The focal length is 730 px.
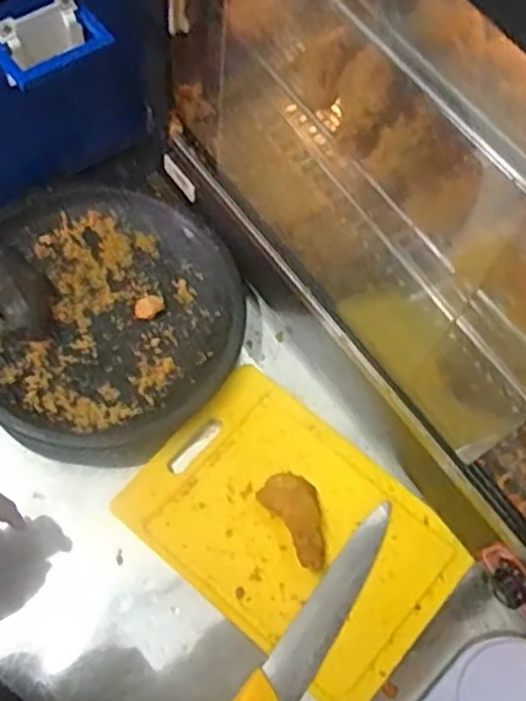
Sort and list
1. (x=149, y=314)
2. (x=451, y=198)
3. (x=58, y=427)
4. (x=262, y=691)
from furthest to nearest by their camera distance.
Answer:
(x=149, y=314), (x=58, y=427), (x=262, y=691), (x=451, y=198)

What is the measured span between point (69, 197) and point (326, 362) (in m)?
0.379

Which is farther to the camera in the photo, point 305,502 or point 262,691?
point 305,502

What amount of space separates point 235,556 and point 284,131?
48.3 cm

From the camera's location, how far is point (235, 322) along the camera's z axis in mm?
875

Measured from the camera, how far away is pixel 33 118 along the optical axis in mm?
954

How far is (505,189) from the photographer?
619mm

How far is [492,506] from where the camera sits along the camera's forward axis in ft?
2.581

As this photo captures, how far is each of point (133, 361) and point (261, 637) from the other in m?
0.345

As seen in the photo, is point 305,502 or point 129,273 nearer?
point 305,502

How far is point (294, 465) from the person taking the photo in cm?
82.9

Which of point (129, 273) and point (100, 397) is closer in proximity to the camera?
point (100, 397)

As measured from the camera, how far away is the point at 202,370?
0.848 metres

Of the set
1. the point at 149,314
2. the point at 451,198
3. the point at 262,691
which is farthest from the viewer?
the point at 149,314

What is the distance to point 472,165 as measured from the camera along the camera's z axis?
24.45 inches

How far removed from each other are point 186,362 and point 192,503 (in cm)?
16.5

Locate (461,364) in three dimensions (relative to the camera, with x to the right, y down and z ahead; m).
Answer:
(0.222, 0.017, 0.846)

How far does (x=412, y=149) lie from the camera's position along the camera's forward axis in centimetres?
63.8

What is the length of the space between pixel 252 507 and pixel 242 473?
0.133ft

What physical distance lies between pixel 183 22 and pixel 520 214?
0.358m

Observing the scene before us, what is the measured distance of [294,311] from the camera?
0.891 meters

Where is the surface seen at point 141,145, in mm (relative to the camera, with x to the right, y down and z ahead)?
(-153, -256, 939)

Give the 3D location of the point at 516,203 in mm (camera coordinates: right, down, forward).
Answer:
(203, -117, 622)
